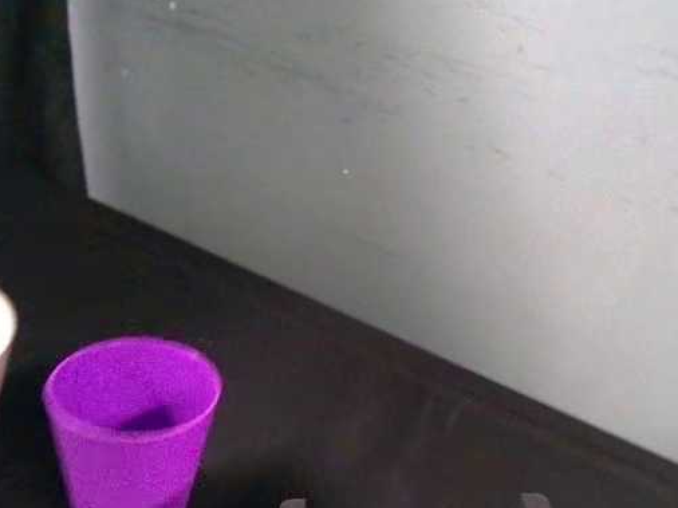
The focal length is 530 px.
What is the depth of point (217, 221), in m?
0.858
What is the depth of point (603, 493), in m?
0.356
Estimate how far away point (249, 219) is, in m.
0.830
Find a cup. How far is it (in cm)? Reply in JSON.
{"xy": [130, 441], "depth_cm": 18.4}
